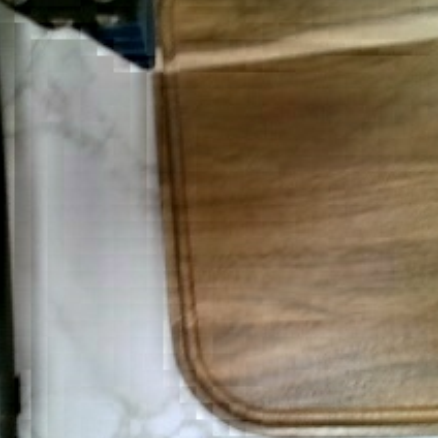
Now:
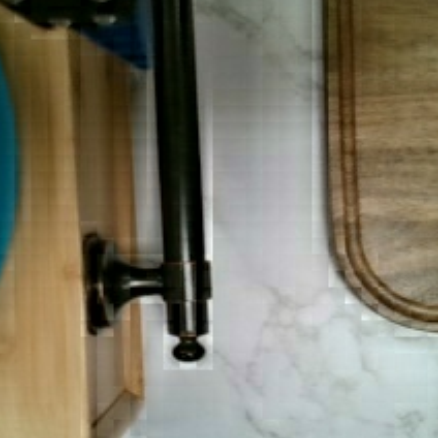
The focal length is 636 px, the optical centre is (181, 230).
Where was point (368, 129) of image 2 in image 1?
[201, 236]
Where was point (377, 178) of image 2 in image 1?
[211, 283]
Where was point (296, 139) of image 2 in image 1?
[140, 247]
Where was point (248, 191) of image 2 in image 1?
[96, 300]
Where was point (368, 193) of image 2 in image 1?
[204, 297]
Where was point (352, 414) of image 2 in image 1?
out of view
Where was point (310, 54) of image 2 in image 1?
[147, 168]
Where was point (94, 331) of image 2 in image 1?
out of view
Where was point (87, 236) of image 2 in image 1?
out of view
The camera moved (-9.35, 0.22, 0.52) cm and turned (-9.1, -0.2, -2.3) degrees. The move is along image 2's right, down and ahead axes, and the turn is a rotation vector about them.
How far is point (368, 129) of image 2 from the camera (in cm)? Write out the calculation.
Same point in image 1: (201, 236)
Lens distortion: small
Corrected for the turn = (201, 236) rotated by (9.1, 0.2, 2.3) degrees = (205, 135)
Parallax in x = 205 - 368 = -163 px
Pixels from centre = 205 - 181 = 24 px
Depth = (focal length * move right - pixels from centre * move ahead) / parallax = (636 * (-9.35) - 24 * 0.52) / (-163) = (-5946.6 - 12.48) / (-163) = -5959.08 / (-163) = 36.6 cm
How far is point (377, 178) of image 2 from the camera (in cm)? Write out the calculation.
Same point in image 1: (211, 283)
Lens distortion: small
Corrected for the turn = (211, 283) rotated by (9.1, 0.2, 2.3) degrees = (213, 183)
Parallax in x = 213 - 377 = -164 px
Pixels from centre = 213 - 181 = 32 px
Depth = (focal length * move right - pixels from centre * move ahead) / parallax = (636 * (-9.35) - 32 * 0.52) / (-164) = (-5946.6 - 16.64) / (-164) = -5963.24 / (-164) = 36.4 cm
